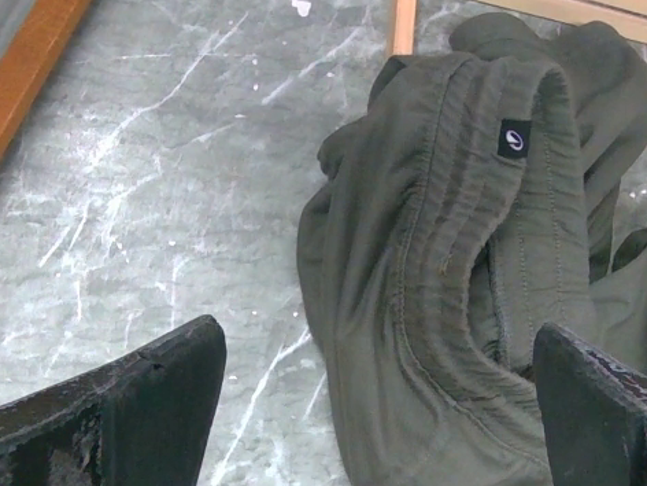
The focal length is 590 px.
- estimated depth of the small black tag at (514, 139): 10 inches
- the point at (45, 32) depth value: 13 inches
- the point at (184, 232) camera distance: 13 inches
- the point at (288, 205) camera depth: 14 inches
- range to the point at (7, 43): 13 inches
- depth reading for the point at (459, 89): 11 inches
